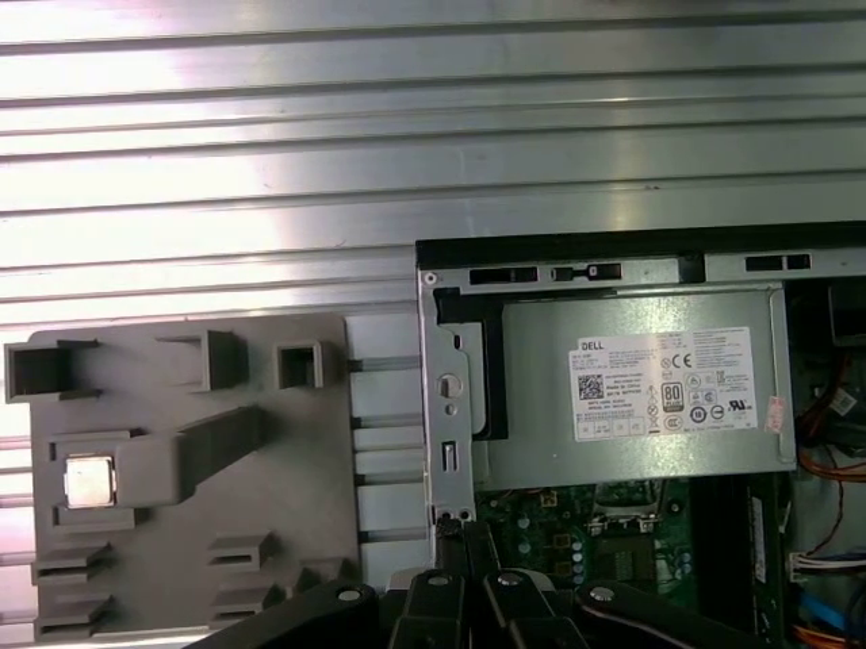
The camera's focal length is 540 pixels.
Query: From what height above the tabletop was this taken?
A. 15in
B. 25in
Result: A.
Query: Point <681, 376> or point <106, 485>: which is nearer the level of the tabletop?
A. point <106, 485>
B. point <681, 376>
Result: A.
